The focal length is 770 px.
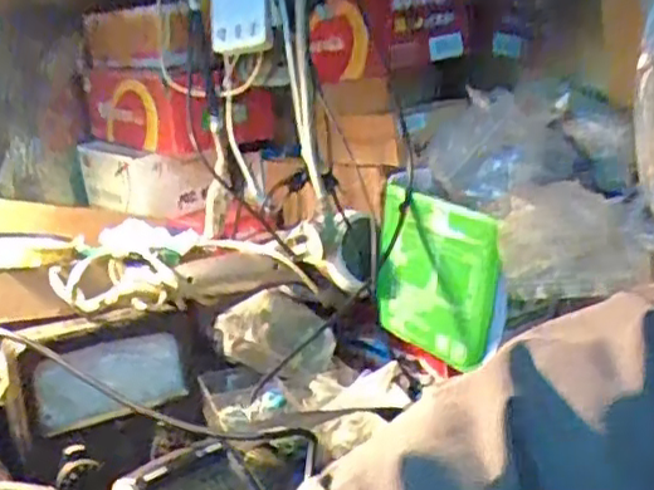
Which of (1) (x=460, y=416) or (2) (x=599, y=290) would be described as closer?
(1) (x=460, y=416)

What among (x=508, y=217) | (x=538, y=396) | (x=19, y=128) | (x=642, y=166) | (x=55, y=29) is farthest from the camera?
(x=19, y=128)

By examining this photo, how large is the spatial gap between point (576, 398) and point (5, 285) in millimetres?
523

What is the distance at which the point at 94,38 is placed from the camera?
39.61 inches

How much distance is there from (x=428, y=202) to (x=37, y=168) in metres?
0.858

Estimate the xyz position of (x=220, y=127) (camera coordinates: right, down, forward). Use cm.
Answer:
(-10.1, -11.2, 72.5)

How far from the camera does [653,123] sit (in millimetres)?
496

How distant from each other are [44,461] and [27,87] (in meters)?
0.802

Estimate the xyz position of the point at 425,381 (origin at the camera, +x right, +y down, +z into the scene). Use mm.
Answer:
(99, 136, 772)

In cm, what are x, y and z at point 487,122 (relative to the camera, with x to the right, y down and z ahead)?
(14.3, -10.9, 69.2)

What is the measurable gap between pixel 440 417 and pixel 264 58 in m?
0.458

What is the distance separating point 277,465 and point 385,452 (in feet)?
0.922

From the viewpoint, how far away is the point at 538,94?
759 mm

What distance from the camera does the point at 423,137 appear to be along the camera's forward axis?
2.747 feet

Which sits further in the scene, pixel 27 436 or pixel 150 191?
pixel 150 191

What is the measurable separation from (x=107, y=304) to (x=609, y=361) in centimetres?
46.6

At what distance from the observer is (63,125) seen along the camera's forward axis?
1125 mm

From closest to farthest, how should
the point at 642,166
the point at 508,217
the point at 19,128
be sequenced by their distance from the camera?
1. the point at 642,166
2. the point at 508,217
3. the point at 19,128

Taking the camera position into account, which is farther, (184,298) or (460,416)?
(184,298)

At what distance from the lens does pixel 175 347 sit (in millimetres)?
706

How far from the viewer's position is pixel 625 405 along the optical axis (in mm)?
286

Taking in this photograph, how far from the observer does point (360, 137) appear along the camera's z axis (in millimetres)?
858

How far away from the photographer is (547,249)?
1.811ft
